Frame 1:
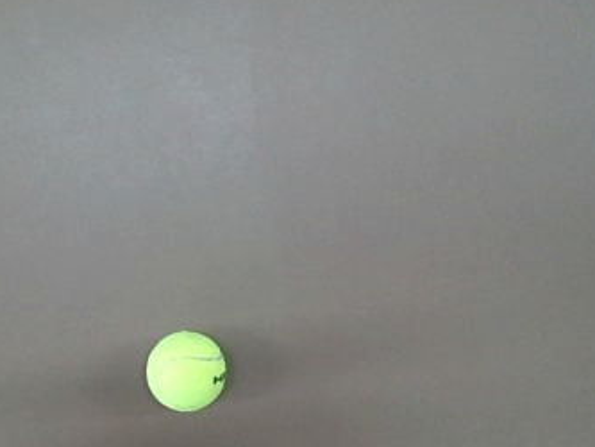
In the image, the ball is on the left.
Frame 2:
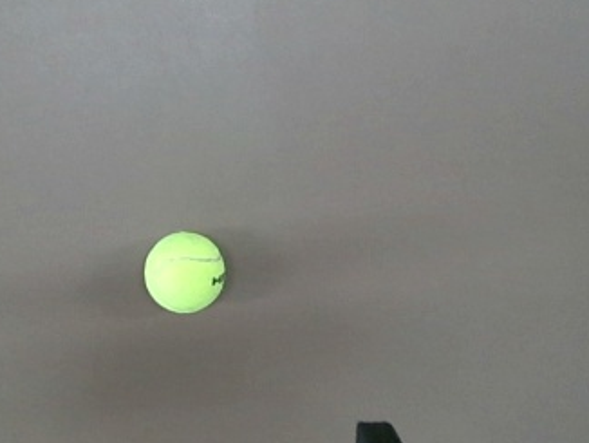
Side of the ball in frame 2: left.
